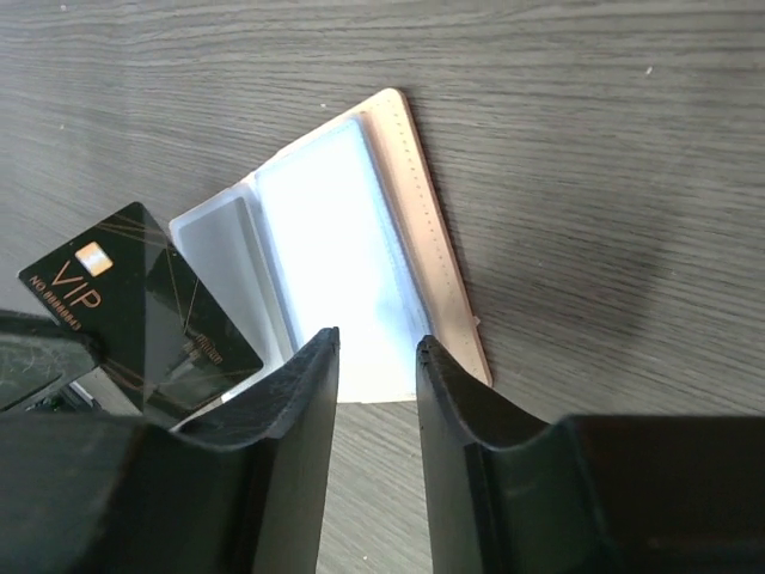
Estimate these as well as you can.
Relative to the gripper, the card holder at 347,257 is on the left.
